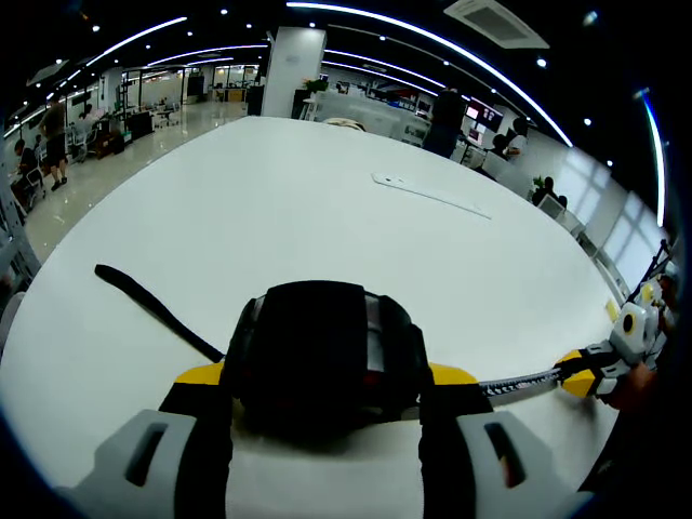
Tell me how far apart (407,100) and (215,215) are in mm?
6884

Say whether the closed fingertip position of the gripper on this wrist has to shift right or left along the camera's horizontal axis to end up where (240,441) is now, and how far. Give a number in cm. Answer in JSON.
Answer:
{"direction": "left", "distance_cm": 5.8}

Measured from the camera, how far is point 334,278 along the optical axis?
7.85 inches

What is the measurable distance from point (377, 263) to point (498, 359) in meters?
0.161

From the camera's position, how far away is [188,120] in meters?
3.137

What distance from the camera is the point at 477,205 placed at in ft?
1.554

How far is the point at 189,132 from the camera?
273.2 cm

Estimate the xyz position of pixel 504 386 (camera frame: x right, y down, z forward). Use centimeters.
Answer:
(13.9, 10.3, 13.2)

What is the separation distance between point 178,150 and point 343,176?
0.379 meters

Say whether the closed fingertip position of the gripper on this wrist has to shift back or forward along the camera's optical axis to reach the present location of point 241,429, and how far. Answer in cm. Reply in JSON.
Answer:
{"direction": "back", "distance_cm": 1.9}

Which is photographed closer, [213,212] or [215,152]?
[213,212]

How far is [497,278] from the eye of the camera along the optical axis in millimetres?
264

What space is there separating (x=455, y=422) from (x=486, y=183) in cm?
100.9

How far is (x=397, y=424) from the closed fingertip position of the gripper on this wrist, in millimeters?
57

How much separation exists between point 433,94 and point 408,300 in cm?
704.3

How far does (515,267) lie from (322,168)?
0.388m

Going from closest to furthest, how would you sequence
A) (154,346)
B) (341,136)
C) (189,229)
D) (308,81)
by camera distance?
(154,346), (189,229), (341,136), (308,81)

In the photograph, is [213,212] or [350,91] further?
[350,91]

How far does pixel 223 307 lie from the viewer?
0.153m

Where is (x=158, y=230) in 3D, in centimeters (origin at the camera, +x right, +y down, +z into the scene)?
(-19.7, -3.6, 19.1)

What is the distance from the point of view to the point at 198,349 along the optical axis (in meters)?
0.124

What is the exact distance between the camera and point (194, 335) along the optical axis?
0.423ft

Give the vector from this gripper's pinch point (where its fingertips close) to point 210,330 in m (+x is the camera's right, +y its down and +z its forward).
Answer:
(-0.093, -0.012, 0.022)

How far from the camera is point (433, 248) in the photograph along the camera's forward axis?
27.5cm

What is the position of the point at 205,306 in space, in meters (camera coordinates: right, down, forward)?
(-0.099, 0.032, 0.149)

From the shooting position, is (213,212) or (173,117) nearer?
(213,212)

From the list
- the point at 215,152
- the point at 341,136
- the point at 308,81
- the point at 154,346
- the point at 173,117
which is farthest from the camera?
the point at 173,117
